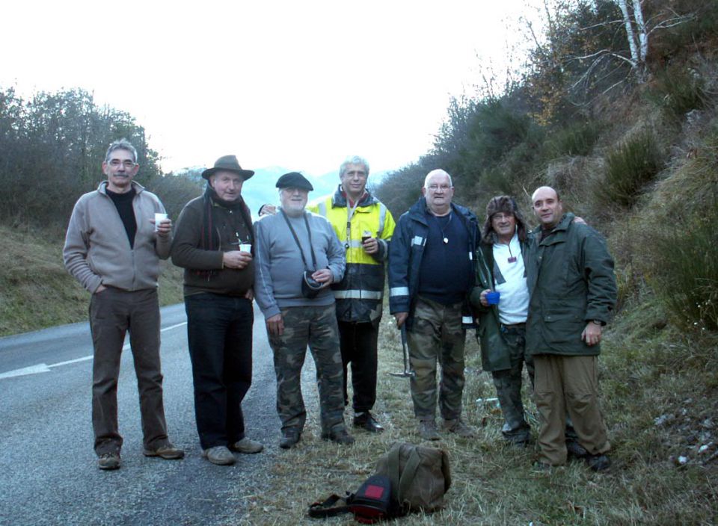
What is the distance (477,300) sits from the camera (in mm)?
5430

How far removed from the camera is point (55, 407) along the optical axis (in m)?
6.89

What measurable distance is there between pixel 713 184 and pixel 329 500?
5.40m

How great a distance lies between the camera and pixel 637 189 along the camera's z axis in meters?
10.1

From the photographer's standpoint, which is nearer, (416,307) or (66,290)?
(416,307)

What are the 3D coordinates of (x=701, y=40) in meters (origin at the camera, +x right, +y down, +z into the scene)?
(6.22, -4.05, 12.70)

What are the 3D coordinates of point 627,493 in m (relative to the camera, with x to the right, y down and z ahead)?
(1.54, 1.32, 3.99)

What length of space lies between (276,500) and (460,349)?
219 centimetres

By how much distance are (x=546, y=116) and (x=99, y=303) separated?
13.5m

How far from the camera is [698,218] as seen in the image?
22.2 ft

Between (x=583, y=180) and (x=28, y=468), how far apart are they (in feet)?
32.6

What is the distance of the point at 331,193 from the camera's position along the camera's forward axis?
6059 mm

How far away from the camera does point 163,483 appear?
14.7 feet

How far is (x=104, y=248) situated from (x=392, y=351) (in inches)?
254

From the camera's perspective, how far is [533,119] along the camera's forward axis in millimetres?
17594

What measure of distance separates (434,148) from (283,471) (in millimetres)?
26191

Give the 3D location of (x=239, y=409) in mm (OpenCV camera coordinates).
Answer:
(-917, 1124, 5367)

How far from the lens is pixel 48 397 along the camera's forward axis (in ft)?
24.3

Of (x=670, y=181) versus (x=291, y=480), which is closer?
(x=291, y=480)

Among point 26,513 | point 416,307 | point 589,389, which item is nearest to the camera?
point 26,513

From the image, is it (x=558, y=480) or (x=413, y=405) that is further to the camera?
(x=413, y=405)

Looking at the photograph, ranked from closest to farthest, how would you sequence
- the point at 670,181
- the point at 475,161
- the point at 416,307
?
the point at 416,307 → the point at 670,181 → the point at 475,161

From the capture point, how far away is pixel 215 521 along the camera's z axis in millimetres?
3830
